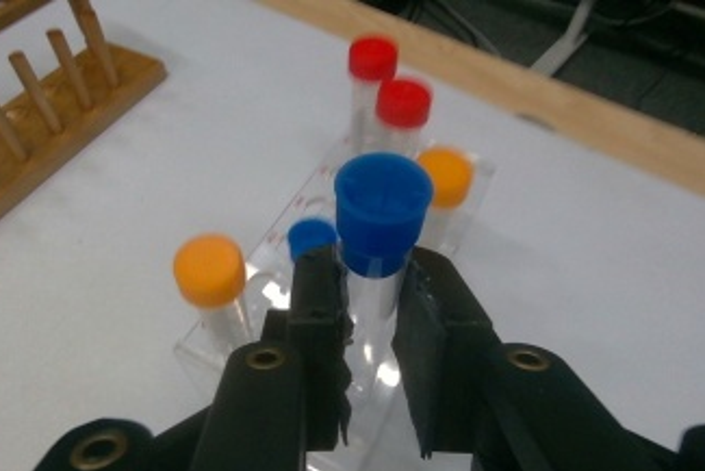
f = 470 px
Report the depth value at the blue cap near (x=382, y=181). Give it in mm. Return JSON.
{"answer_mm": 71}
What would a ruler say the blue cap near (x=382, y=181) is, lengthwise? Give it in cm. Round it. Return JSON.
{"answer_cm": 2}
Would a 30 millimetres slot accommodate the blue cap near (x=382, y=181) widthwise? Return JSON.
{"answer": true}
